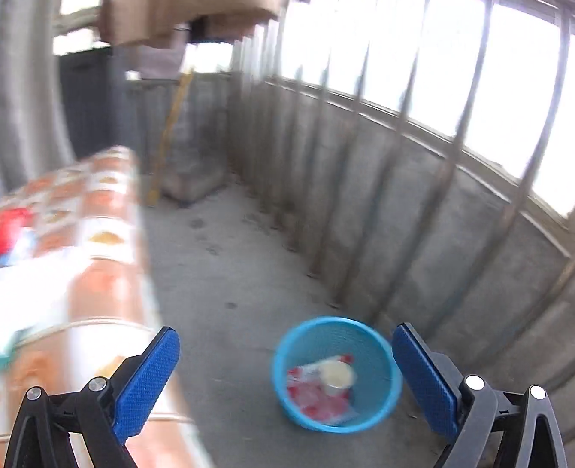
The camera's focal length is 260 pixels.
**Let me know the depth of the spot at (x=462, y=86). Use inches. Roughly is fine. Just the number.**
15

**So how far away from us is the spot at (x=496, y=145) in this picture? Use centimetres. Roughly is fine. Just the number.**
43

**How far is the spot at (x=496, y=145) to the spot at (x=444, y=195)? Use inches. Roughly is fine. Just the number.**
8

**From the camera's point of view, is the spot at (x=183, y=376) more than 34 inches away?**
no

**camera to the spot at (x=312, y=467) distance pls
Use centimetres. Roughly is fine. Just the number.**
44

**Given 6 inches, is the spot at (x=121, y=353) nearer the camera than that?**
no

